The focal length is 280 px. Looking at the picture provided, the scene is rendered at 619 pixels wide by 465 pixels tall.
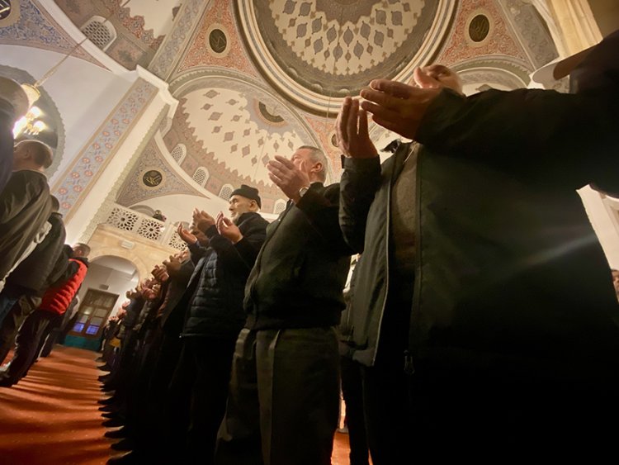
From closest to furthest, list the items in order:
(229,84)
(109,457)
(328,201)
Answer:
1. (328,201)
2. (109,457)
3. (229,84)

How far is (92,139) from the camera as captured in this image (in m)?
6.30

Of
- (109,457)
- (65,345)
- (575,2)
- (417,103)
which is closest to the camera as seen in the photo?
(417,103)

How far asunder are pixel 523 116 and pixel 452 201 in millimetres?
216

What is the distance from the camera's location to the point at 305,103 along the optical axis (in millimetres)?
9883

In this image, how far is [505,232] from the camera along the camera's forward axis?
0.53 metres

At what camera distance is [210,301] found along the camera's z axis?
5.41 ft

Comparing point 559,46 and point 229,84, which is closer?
point 559,46

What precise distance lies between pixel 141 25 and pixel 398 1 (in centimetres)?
737

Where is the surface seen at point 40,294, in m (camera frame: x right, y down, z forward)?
(-2.62, 0.60, 2.76)

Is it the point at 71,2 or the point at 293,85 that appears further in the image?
the point at 293,85

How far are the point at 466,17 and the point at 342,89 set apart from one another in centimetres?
395

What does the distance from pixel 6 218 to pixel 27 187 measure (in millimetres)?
256

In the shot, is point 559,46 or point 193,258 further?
point 559,46

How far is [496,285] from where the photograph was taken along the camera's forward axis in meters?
0.48

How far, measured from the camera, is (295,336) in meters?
1.06

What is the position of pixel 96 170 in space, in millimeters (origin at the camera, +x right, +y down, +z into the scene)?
(-4666, -1359, 6223)

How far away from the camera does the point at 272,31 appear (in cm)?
921

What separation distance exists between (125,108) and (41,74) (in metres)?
1.62

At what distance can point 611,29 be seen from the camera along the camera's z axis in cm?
167

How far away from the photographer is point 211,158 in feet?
38.9

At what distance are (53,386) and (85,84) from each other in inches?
258

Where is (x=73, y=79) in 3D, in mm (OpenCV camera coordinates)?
(-5460, -3538, 6566)
